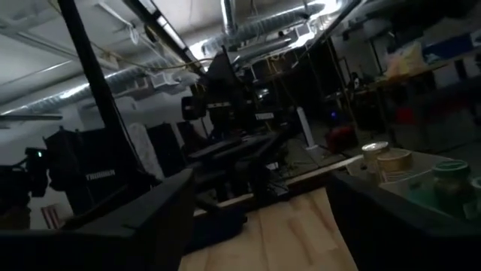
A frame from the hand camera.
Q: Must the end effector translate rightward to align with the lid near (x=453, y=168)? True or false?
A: True
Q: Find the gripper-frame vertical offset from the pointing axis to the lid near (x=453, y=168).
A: Down by 11.8 cm
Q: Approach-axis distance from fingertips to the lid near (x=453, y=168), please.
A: 23.0 cm
